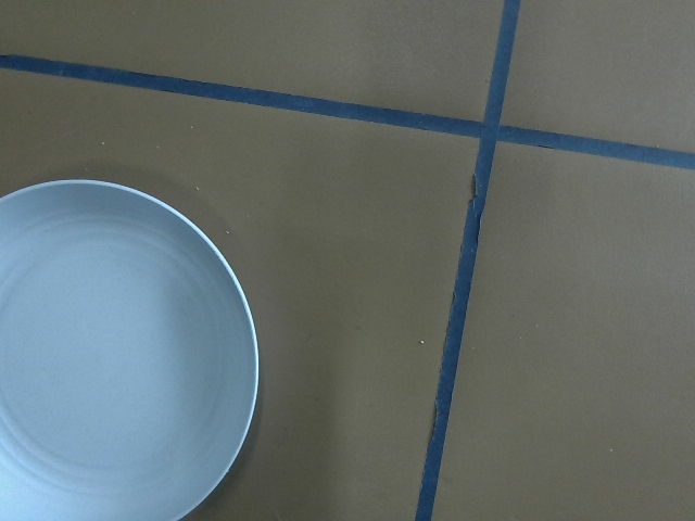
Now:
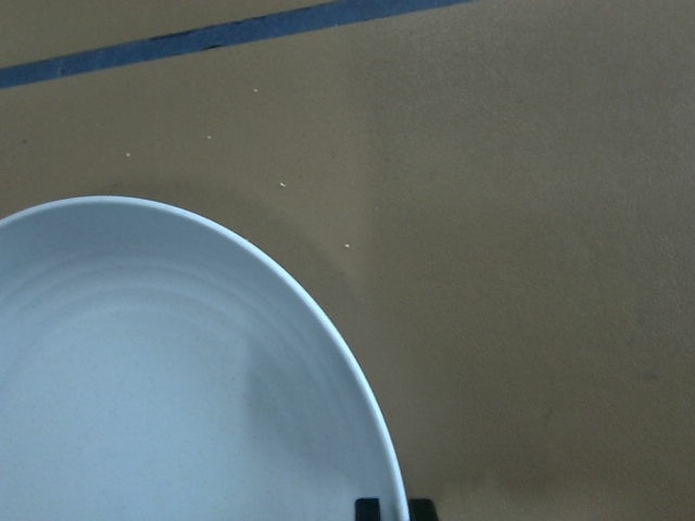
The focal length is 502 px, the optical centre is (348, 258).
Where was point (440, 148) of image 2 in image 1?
[288, 191]
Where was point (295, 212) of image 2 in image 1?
[202, 205]
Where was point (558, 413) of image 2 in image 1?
[314, 336]
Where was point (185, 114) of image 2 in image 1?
[144, 128]
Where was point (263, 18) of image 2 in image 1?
[204, 83]
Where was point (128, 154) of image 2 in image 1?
[103, 142]
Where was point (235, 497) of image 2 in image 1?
[139, 353]
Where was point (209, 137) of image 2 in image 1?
[157, 147]
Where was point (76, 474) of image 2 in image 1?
[42, 328]
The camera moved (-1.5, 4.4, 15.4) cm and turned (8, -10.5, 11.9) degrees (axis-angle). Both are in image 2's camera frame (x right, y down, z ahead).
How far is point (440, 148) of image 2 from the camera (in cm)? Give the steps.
In image 1: (288, 191)
Lens distortion: small
Without the rotation = (288, 191) rotated by (-8, 10.5, -11.9) degrees = (375, 265)
Parallax in y = 265 - 148 = 117 px
Pixels from centre = 265 - 258 = 7 px
Depth = (focal length * move down - pixels from centre * move ahead) / parallax = (502 * 4.4 - 7 * 15.4) / 117 = (2208.8 - 107.8) / 117 = 2101 / 117 = 18.0 cm
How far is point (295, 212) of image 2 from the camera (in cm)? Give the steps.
In image 1: (202, 205)
Lens distortion: small
Without the rotation = (202, 205) rotated by (-8, 10.5, -11.9) degrees = (297, 296)
Parallax in y = 296 - 212 = 84 px
Pixels from centre = 296 - 258 = 38 px
Depth = (focal length * move down - pixels from centre * move ahead) / parallax = (502 * 4.4 - 38 * 15.4) / 84 = (2208.8 - 585.2) / 84 = 1623.6 / 84 = 19.3 cm
